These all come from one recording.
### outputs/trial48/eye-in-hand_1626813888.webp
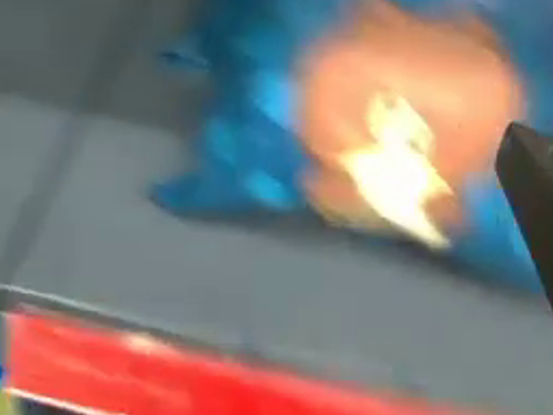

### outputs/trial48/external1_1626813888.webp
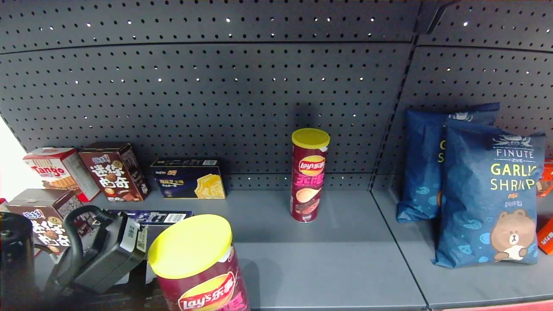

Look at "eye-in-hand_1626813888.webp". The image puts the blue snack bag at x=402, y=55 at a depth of 0.282 m.
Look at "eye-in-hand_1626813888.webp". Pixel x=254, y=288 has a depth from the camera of 0.325 m.
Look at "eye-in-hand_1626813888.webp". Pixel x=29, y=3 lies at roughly 0.427 m from the camera.
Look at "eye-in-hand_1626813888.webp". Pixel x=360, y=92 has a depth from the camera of 0.284 m.
